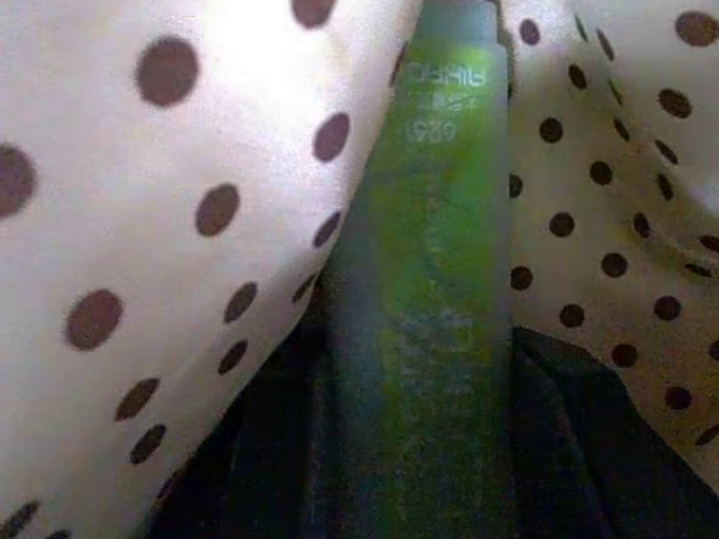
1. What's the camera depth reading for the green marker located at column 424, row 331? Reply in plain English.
The green marker located at column 424, row 331 appears at a camera distance of 9cm.
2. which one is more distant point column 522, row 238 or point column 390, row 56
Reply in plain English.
For point column 522, row 238 versus point column 390, row 56, the deeper object is point column 522, row 238.
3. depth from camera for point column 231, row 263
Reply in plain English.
Point column 231, row 263 lies at roughly 6cm from the camera.
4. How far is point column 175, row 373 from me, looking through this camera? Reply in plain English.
The camera sees point column 175, row 373 at a depth of 6cm.
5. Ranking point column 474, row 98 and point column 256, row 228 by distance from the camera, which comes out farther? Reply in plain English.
Looking at point column 474, row 98 and point column 256, row 228, the one further back is point column 474, row 98.
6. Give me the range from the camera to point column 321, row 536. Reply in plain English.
The camera sees point column 321, row 536 at a depth of 6cm.
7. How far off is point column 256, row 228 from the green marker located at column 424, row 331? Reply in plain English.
Between the green marker located at column 424, row 331 and point column 256, row 228, the distance is 3cm.
